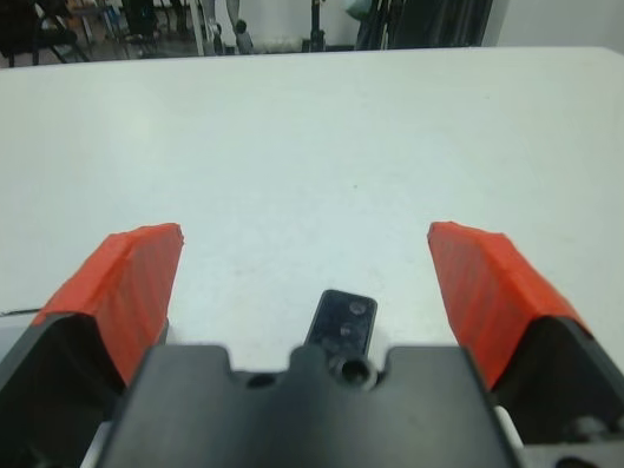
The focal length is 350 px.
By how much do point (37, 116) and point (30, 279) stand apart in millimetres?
298

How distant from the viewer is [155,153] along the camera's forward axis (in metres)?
0.328

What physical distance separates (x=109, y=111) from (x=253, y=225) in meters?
0.290

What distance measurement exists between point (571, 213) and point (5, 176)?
0.451 metres

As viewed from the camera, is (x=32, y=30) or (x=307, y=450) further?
(x=32, y=30)

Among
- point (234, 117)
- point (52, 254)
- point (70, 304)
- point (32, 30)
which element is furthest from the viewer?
point (32, 30)

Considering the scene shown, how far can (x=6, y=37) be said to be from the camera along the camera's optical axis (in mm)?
2229

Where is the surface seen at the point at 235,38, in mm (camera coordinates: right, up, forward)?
(-662, 1676, 3154)

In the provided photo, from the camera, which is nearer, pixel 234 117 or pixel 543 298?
pixel 543 298

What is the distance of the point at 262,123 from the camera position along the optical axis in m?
0.380

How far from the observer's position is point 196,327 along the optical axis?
6.94 inches

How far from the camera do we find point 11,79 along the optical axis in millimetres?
520

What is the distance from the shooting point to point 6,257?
0.714ft

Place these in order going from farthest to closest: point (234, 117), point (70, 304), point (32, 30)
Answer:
point (32, 30)
point (234, 117)
point (70, 304)

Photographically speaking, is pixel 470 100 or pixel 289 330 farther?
pixel 470 100

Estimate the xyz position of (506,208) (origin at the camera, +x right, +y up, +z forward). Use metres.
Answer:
(0.140, 0.018, 0.259)

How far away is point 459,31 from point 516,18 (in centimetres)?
39.2

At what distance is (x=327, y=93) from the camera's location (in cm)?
45.0

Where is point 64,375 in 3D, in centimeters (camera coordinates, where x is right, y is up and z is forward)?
(-4.9, -2.8, 6.6)

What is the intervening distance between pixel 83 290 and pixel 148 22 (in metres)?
4.218

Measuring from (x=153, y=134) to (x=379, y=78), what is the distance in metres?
0.305

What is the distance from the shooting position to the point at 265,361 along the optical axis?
0.161m

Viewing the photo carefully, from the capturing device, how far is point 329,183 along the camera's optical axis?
28.7cm
